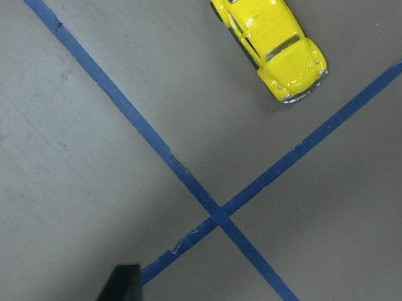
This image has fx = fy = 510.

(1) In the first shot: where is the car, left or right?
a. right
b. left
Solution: a. right
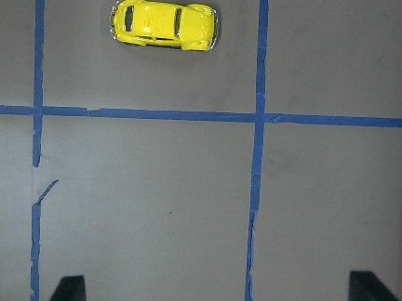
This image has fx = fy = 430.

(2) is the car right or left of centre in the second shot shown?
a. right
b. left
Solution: b. left
